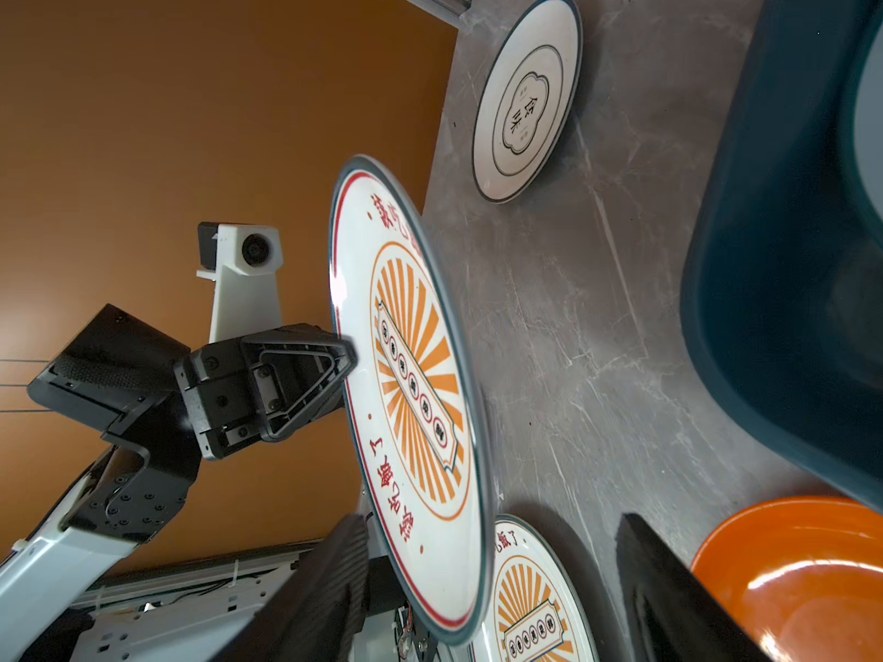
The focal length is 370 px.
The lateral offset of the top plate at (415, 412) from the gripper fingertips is 3.1 cm to the left.
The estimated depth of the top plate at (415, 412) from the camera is 16.0 cm.
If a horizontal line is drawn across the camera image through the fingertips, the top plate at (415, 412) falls above it.
